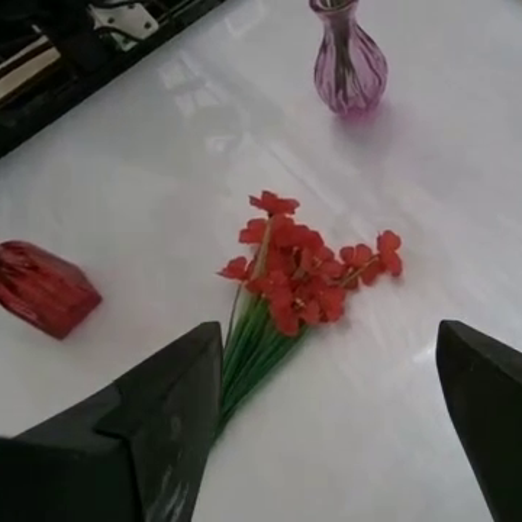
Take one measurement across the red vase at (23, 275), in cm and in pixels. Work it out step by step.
Real span ≈ 5.1 cm
Edges: (5, 308), (39, 248)
Span in the image = sqrt((39 - 5)^2 + (308 - 248)^2) = 69 px
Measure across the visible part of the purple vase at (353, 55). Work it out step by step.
Real span ≈ 5.4 cm
Edges: (316, 58), (383, 54)
Span in the image = sqrt((383 - 316)^2 + (58 - 54)^2) = 67 px
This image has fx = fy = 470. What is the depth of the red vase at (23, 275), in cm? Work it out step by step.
Distance from the camera = focal length * real span / span in the image = 470 * 5.1 / 69 = 34.7 cm
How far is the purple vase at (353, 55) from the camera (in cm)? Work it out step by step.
Distance from the camera = focal length * real span / span in the image = 470 * 5.4 / 67 = 37.9 cm
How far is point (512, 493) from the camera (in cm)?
7.6
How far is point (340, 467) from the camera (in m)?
0.304
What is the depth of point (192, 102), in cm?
50.6
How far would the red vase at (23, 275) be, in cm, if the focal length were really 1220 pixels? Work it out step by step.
Distance from the camera = focal length * real span / span in the image = 1220 * 5.1 / 69 = 90.2 cm
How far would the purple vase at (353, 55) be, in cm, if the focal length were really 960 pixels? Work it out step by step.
Distance from the camera = focal length * real span / span in the image = 960 * 5.4 / 67 = 77.4 cm
